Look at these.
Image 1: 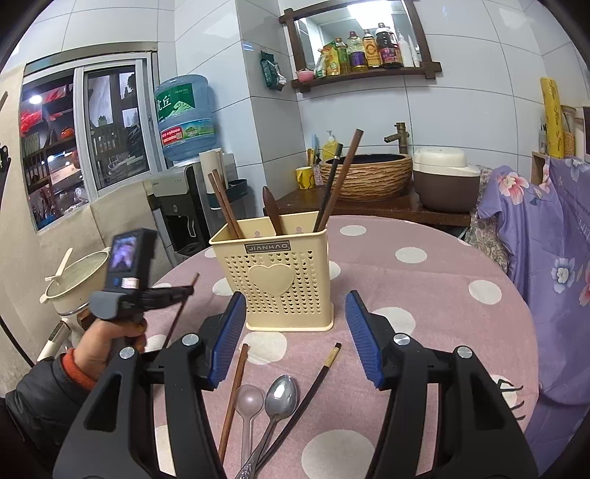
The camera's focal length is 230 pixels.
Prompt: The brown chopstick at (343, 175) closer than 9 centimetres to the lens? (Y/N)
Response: N

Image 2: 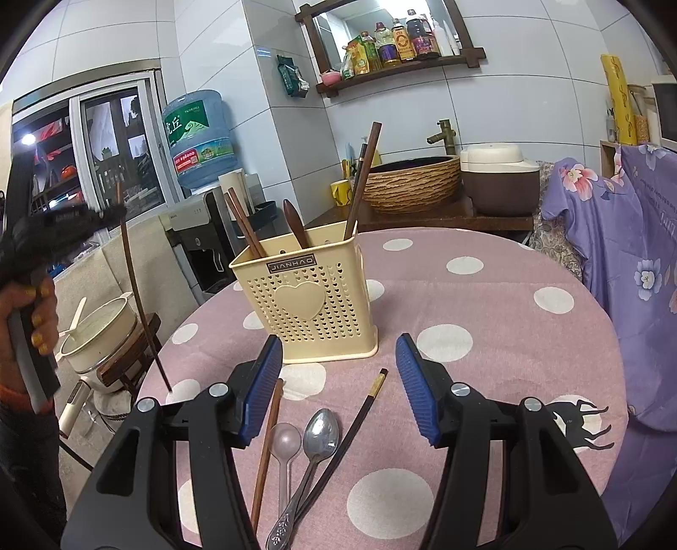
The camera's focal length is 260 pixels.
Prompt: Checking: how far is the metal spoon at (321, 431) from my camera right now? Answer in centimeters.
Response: About 21.5 centimetres.

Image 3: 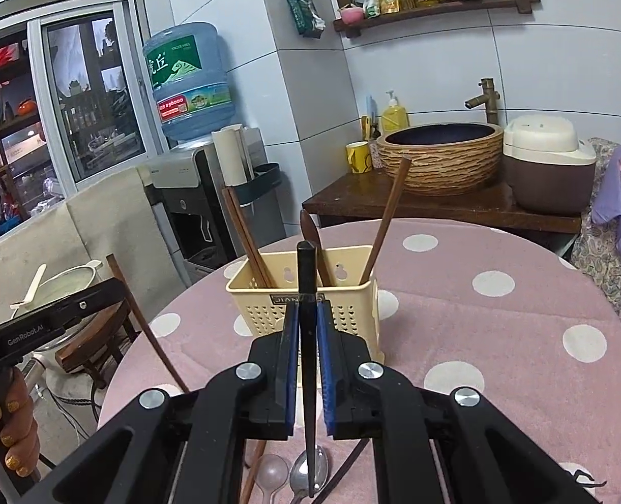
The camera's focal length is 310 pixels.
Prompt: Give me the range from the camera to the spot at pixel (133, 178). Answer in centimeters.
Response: About 98.5 centimetres from the camera.

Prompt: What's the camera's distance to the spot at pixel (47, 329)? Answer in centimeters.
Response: About 12.5 centimetres.

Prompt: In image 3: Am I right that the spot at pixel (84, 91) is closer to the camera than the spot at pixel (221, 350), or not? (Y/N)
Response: N

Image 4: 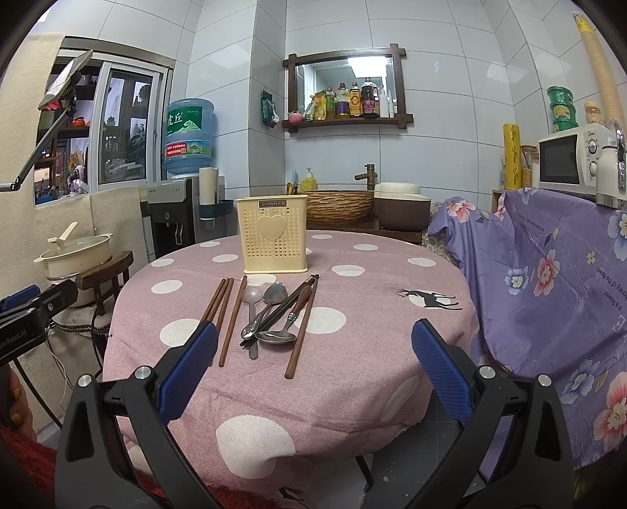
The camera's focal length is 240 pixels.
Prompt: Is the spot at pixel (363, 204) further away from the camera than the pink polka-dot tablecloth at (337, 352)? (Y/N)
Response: Y

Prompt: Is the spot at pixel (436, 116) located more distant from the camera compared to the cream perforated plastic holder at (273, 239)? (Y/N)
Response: Y

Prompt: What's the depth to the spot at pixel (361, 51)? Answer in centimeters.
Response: Depth: 105.3 centimetres.

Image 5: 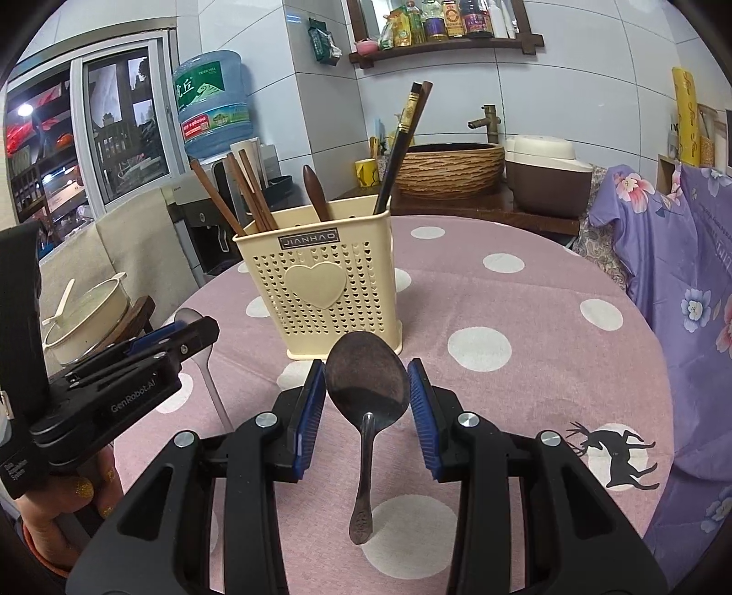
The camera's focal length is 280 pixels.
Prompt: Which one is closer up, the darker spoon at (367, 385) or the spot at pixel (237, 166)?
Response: Closer: the darker spoon at (367, 385)

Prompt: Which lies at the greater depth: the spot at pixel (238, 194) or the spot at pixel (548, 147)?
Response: I think the spot at pixel (238, 194).

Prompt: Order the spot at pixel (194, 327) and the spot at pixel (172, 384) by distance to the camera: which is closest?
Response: The spot at pixel (172, 384), by the look of it.

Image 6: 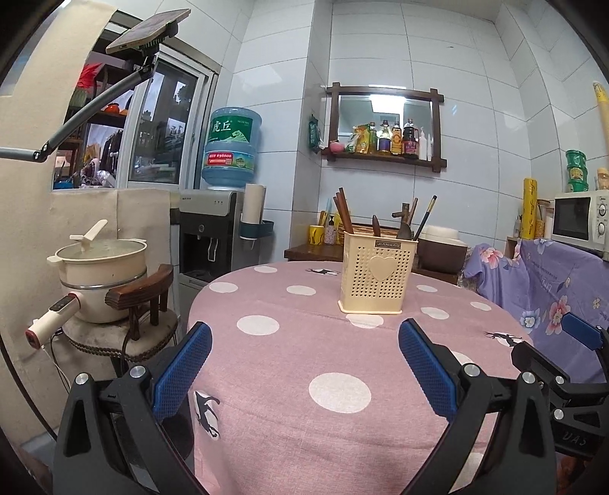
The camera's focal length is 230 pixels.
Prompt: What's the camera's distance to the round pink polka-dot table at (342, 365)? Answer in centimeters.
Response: Looks like 27.7 centimetres.

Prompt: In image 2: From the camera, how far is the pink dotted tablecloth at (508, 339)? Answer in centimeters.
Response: Maybe 26.2 centimetres.

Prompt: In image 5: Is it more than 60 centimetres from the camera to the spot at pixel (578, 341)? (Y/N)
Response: N

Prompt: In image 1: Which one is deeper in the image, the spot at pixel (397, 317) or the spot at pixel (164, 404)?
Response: The spot at pixel (397, 317), by depth.

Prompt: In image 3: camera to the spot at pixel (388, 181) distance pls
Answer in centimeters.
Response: About 95.1 centimetres from the camera.

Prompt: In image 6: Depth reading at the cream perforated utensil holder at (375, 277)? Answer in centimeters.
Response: Roughly 43.0 centimetres.

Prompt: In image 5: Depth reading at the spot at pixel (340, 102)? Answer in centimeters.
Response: Somewhere near 89.5 centimetres.

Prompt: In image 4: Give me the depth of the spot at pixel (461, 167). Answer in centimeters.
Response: 112.2 centimetres from the camera.

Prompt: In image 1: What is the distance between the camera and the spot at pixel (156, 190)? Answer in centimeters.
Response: Depth: 90.4 centimetres.

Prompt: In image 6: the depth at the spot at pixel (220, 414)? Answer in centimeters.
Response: Roughly 18.0 centimetres.

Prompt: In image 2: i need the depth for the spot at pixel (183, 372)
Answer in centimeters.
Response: Maybe 35.5 centimetres.

